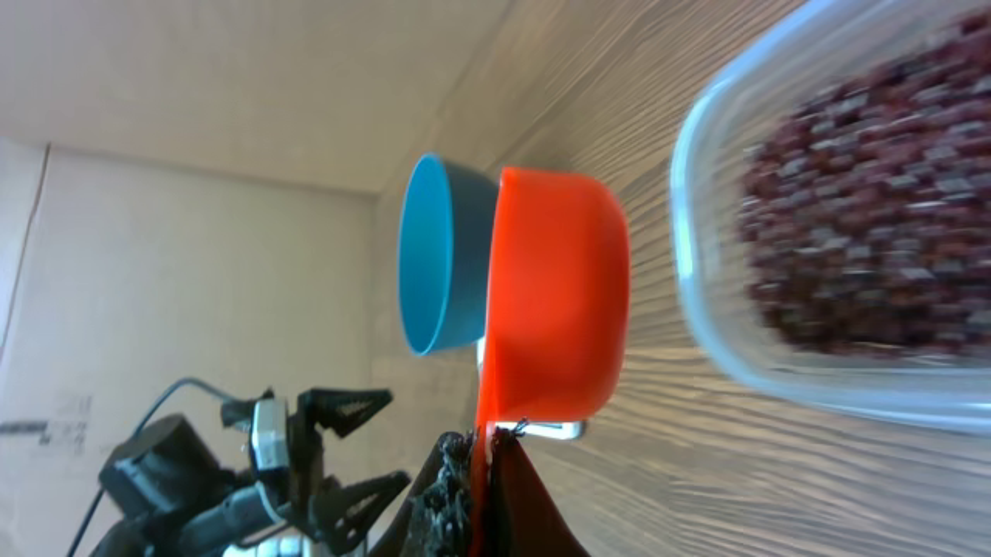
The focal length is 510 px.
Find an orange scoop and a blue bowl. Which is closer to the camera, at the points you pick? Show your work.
Orange scoop: pixel (531, 310), depth ≈ 9.7 cm
Blue bowl: pixel (428, 226), depth ≈ 48.6 cm
Comparison: 9.7 < 48.6
Closer: orange scoop
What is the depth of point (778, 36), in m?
0.157
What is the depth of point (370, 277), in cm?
113.2
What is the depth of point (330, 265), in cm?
110.1
